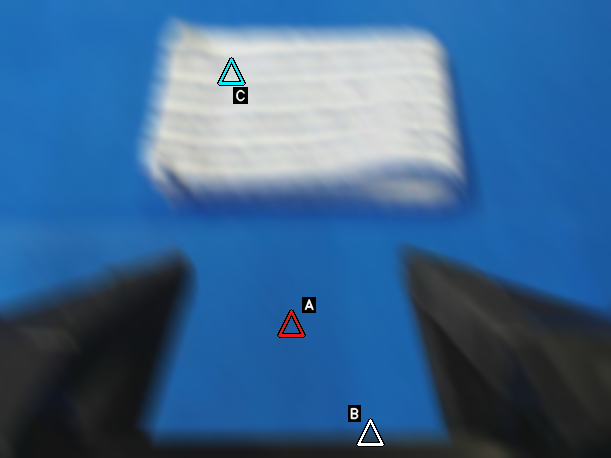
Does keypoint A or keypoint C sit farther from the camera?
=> keypoint C
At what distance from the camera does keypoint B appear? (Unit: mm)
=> 270
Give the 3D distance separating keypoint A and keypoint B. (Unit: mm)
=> 63
